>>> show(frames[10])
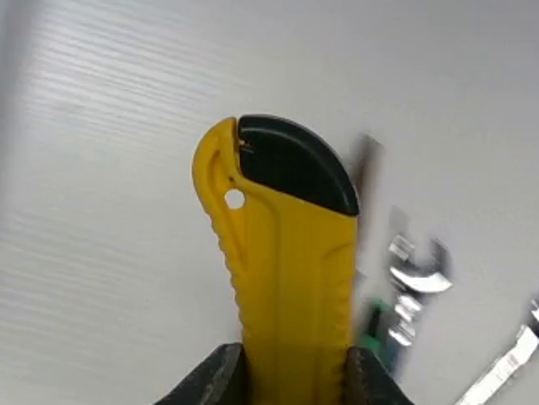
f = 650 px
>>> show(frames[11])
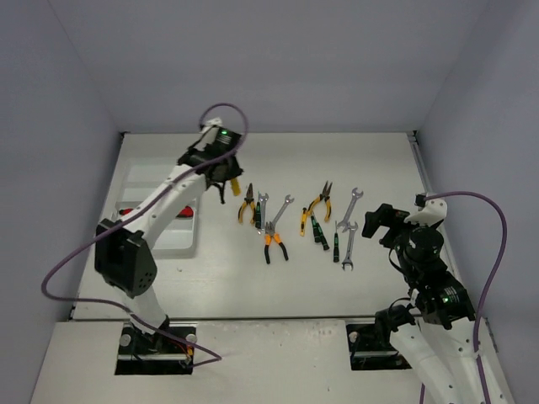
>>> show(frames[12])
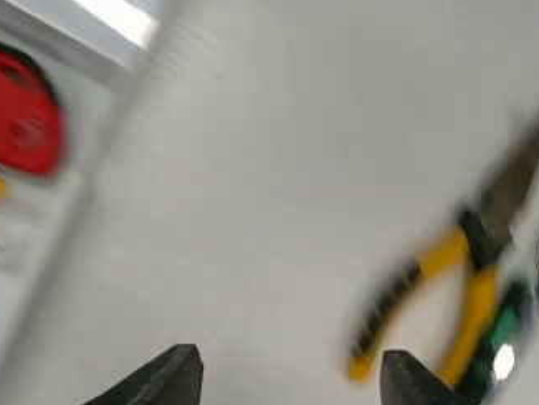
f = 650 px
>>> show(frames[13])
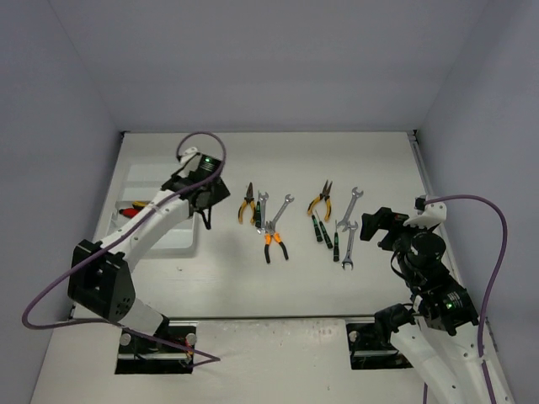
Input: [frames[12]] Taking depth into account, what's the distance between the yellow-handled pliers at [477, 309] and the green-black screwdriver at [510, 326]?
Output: Around 2.7 centimetres.
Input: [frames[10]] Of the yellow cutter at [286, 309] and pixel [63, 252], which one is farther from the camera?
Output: Pixel [63, 252], it's more distant.
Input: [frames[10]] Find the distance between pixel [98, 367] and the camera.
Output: Close to 31.2 centimetres.
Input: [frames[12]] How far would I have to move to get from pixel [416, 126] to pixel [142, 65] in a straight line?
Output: 12.0 centimetres
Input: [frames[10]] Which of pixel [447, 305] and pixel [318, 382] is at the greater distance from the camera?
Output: Pixel [447, 305] is further away.
